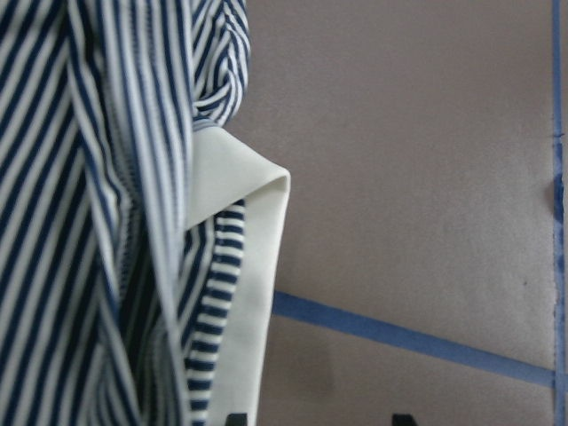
**How much distance separates the camera from pixel x=383, y=351? [m]**
~0.197 metres

**If I'm looking through this camera, how far away is pixel x=202, y=223? [m]**
~0.163 metres

**So how far away from us is pixel x=357, y=168 in this picture? [m]**
~0.215 metres

**Give me the depth of pixel x=118, y=101. [m]**
~0.154 metres

**Say the depth of pixel x=536, y=120. [m]**
~0.303 metres

